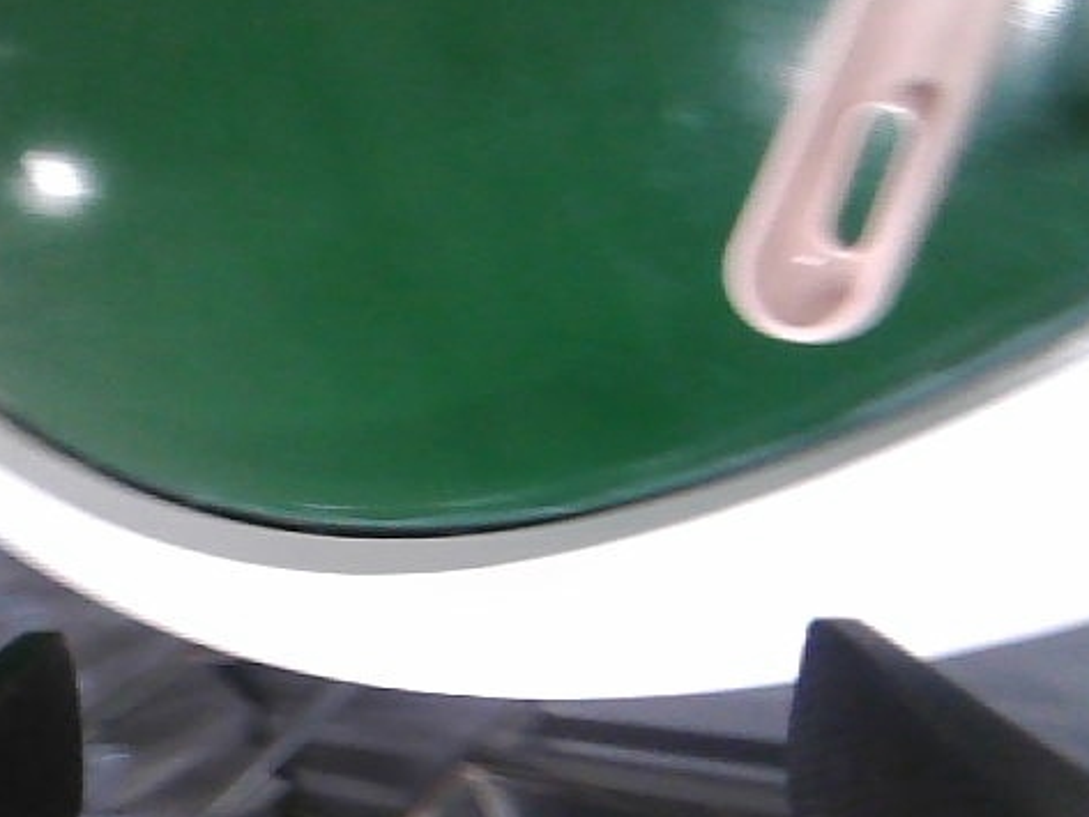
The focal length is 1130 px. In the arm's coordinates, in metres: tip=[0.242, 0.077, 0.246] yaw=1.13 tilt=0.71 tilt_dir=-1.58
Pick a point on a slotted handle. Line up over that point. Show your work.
Slotted handle: at (908, 42)
Where the gripper would land: (907, 218)
Offset right in the picture: about -0.011 m
Offset up in the picture: about 0.028 m
Picture right, in the arm's axes = (cos(yaw), sin(yaw)) = (cos(1.13), sin(1.13)) = (0.427, 0.904)
Picture up, in the arm's axes = (-sin(yaw), cos(yaw)) = (-0.904, 0.427)
Move = offset right * picture right + offset up * picture up = -0.011 * (0.427, 0.904) + 0.028 * (-0.904, 0.427) = (-0.030, 0.002) m
Target = tip + move = (0.242, 0.077) + (-0.030, 0.002) = (0.212, 0.079) m
Length of the move = sqrt((-0.030)^2 + 0.002^2) = 0.030 m
Already lined up (within 0.02 m)? 0.030 >= 0.02, so no
